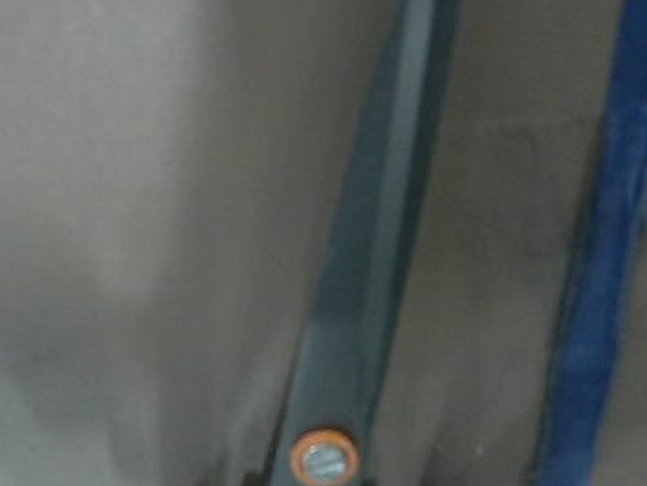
How far off is the scissors seen at column 369, row 252 from whoever took this picture? Answer in a sentence.

I'd estimate 124 mm.

From this vantage point, how far off is the point at column 154, row 351? Answer in a sentence.

The depth is 133 mm.

From this vantage point, how far off is the pivot screw seen at column 327, row 463? Tell me briefly.

Depth: 135 mm.

